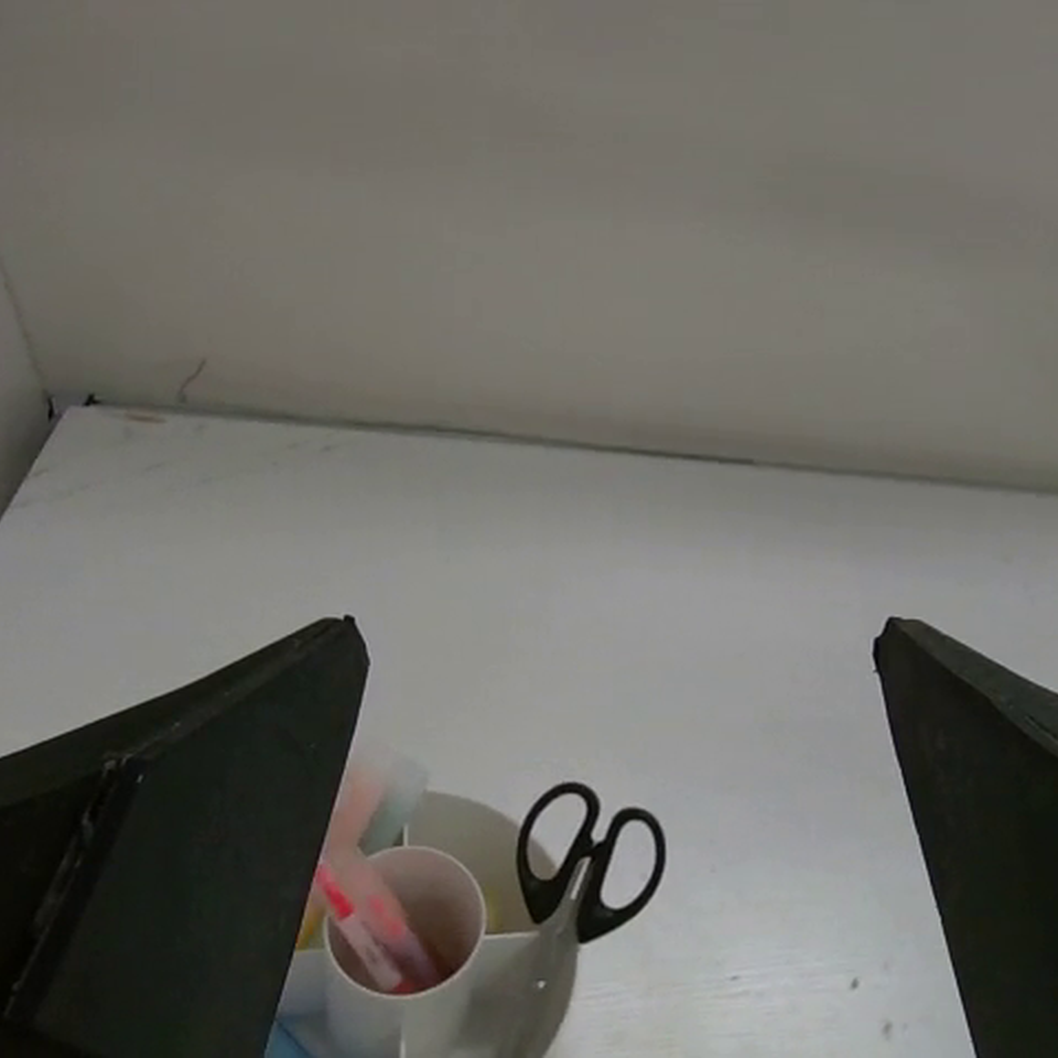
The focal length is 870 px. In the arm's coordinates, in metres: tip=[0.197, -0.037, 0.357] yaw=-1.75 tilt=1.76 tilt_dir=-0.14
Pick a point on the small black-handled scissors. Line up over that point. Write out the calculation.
Small black-handled scissors: at (596, 920)
Going straight down, the gripper lands: below the image
Gap right in the image ≈ 0.036 m
Gap up in the image ≈ 0.072 m
Image right, in the arm's axes = (cos(yaw), sin(yaw)) = (cos(-1.75), sin(-1.75)) = (-0.178, -0.984)
Image up, in the arm's axes = (-sin(yaw), cos(yaw)) = (0.984, -0.178)
Move = gap right × image right + gap up × image up = 0.036 × (-0.178, -0.984) + 0.072 × (0.984, -0.178) = (0.064, -0.048) m
Goal = tip + move = (0.197, -0.037) + (0.064, -0.048) = (0.261, -0.085) m
Distance to move = √(0.064² + (-0.048)²) = 0.080 m
Lined up before the move (within 0.02 m)? 0.080 ≥ 0.02, so no
